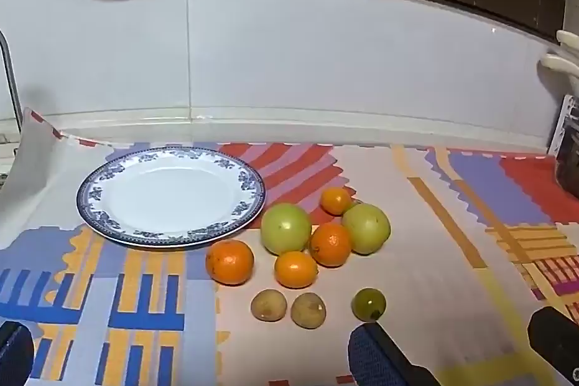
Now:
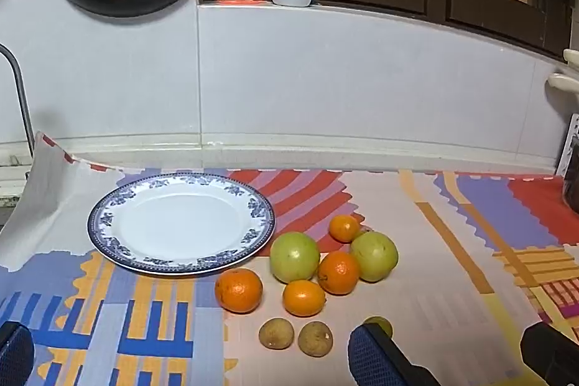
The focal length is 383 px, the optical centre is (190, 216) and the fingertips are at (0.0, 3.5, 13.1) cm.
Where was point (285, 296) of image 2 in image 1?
[277, 267]
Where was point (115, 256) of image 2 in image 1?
[104, 229]
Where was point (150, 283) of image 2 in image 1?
[141, 256]
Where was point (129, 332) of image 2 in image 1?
[120, 305]
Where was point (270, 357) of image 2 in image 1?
[263, 329]
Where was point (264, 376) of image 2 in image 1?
[256, 348]
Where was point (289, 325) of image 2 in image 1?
[281, 297]
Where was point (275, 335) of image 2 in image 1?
[267, 307]
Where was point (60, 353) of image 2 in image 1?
[50, 328]
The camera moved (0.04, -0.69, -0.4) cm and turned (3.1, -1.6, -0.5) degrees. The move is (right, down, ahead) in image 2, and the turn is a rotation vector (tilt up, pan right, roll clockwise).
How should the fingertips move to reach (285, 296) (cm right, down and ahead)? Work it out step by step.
Match in image 1: (277, 267)
Lens distortion: small
With the camera's turn undone = (277, 267) rotated by (-3.1, 1.6, 0.5) degrees = (289, 290)
Shift in y = 290 - 296 = -6 px, too small to triangulate
Depth by eye: about 32.0 cm
Right of the camera: about 8.2 cm
Down from the camera: about 6.9 cm
From the fingertips = (right, down, depth) - fingertips = (8.2, 6.9, 32.0) - (0.0, 3.5, 13.1) = (8.2, 3.4, 18.9) cm
Between the fingers? no
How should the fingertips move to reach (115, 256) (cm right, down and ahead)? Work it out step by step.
Match in image 1: (104, 229)
Lens distortion: small
With the camera's turn undone = (104, 229) rotated by (-3.1, 1.6, 0.5) degrees = (115, 249)
Shift in y = 249 - 256 = -7 px, too small to triangulate
Depth by eye: about 38.8 cm
Right of the camera: about -7.8 cm
Down from the camera: about 4.1 cm
From the fingertips = (right, down, depth) - fingertips = (-7.8, 4.1, 38.8) - (0.0, 3.5, 13.1) = (-7.8, 0.6, 25.7) cm
Between the fingers? no
